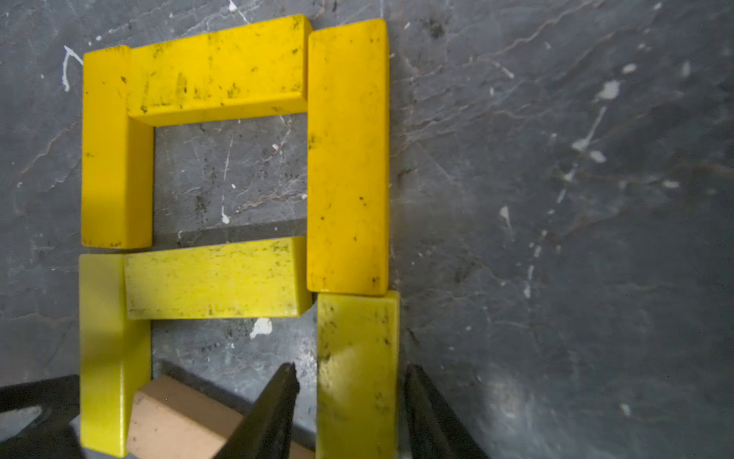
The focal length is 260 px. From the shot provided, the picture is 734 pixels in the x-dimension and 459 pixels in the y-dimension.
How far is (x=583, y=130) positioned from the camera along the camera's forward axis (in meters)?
0.084

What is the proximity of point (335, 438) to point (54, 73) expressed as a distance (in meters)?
0.239

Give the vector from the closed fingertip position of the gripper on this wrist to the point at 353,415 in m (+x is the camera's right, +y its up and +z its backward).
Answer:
(-0.001, -0.010, 0.005)

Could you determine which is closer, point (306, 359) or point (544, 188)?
point (544, 188)

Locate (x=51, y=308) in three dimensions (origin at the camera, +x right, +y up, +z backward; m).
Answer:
(-0.182, -0.044, -0.154)

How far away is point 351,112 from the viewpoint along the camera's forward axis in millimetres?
90

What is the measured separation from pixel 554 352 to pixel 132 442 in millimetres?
181

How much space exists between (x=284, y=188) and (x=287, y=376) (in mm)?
68

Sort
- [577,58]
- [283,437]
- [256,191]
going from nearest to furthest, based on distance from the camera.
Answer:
1. [283,437]
2. [577,58]
3. [256,191]

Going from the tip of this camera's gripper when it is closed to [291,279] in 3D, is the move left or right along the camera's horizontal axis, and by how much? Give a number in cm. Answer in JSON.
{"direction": "left", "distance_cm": 2.4}

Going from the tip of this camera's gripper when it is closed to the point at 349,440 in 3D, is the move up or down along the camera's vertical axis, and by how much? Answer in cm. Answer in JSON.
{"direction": "down", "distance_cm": 1.8}

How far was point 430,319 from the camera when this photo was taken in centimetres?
9.7

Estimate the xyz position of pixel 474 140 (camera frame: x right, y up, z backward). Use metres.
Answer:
(0.044, 0.030, -0.093)

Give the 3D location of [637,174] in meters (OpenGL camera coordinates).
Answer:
(0.090, 0.016, -0.081)

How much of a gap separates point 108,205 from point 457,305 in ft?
0.522

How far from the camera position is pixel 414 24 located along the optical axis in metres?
0.098

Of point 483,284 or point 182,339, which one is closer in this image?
point 483,284

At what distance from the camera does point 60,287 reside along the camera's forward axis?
0.498ft

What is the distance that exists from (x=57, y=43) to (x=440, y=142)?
22.7cm

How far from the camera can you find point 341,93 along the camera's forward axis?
0.297ft

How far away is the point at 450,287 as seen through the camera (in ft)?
0.311

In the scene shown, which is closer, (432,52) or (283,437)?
(283,437)

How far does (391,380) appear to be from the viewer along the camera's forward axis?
0.283ft

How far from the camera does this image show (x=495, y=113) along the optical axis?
91 mm

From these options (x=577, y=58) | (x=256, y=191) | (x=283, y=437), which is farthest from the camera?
(x=256, y=191)

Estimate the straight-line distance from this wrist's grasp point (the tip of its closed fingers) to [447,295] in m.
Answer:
0.044

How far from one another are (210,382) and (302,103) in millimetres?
127
